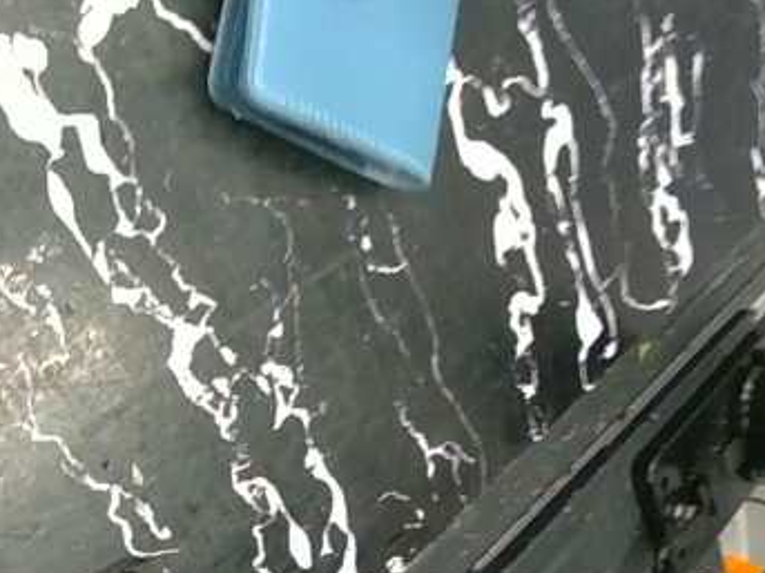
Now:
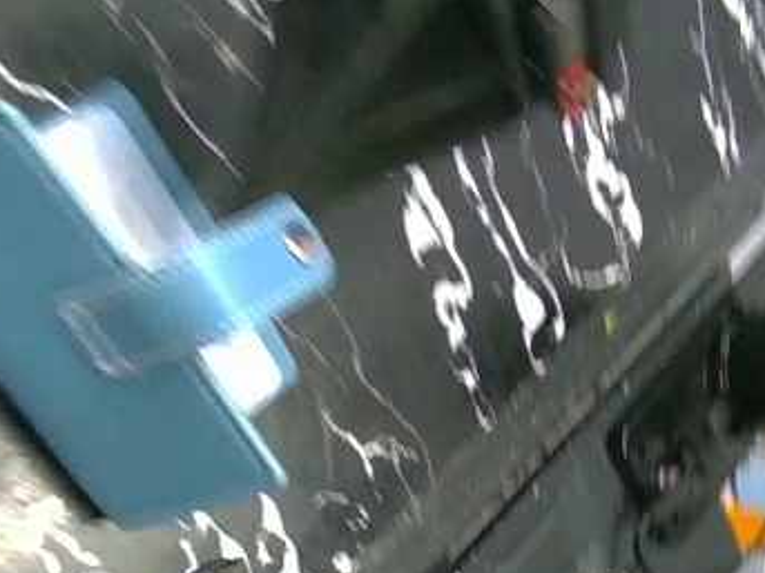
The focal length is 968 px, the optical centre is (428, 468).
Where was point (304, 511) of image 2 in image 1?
[368, 508]
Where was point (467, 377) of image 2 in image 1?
[527, 390]
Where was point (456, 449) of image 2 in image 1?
[507, 460]
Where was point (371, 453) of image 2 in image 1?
[434, 455]
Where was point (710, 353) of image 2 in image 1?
[732, 392]
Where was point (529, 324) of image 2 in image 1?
[585, 344]
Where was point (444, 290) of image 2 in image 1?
[520, 301]
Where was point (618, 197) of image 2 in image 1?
[675, 225]
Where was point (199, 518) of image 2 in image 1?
[273, 504]
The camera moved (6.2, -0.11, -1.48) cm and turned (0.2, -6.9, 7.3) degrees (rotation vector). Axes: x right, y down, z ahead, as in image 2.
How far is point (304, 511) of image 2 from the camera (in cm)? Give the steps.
Match in image 1: (368, 508)
Lens distortion: small
With the camera's turn undone = (368, 508) rotated by (-0.2, 6.9, -7.3) degrees = (490, 511)
Disparity in x = 490 - 304 = 186 px
Pixels from centre = 490 - 428 = 62 px
Depth = (focal length * move right - pixels from centre * move ahead) / disparity = (968 * 6.2 - 62 * (-1.48)) / 186 = (6001.6 - (-91.76)) / 186 = 6093.36 / 186 = 32.8 cm
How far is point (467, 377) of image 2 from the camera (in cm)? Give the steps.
Match in image 1: (527, 390)
Lens distortion: small
With the camera's turn undone = (527, 390) rotated by (-0.2, 6.9, -7.3) degrees = (636, 372)
Disparity in x = 636 - 467 = 169 px
Pixels from centre = 636 - 428 = 208 px
Depth = (focal length * move right - pixels from centre * move ahead) / disparity = (968 * 6.2 - 208 * (-1.48)) / 169 = (6001.6 - (-307.84)) / 169 = 6309.44 / 169 = 37.3 cm
